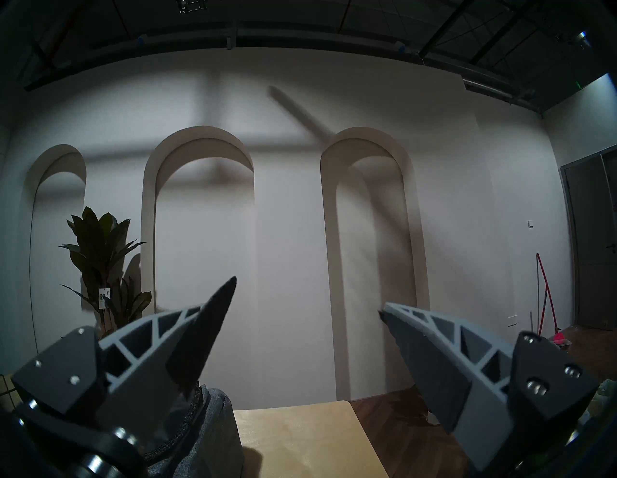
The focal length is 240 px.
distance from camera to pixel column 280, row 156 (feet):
6
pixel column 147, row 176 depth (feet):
5
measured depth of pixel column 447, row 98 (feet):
7
